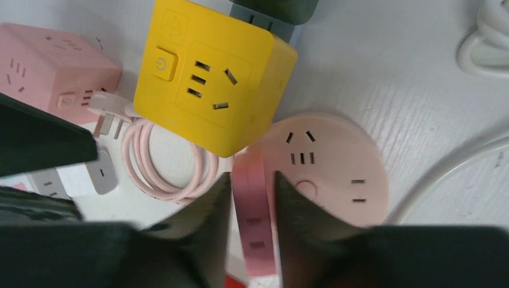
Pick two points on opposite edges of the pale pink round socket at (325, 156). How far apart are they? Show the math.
Physical size: about 8.7 cm
Opposite edges: (276, 123), (388, 200)
Size in the image = sqrt((388 - 276)^2 + (200 - 123)^2) = 136 px
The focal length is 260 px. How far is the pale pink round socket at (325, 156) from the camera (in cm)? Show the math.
Distance = focal length * physical size / size in the image = 260 * 8.7 / 136 = 16.6 cm
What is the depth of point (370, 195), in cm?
16.4
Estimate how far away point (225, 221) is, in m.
0.11
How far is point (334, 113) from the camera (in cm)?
18.4
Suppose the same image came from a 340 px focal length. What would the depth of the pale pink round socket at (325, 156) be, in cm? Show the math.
Distance = focal length * physical size / size in the image = 340 * 8.7 / 136 = 21.7 cm
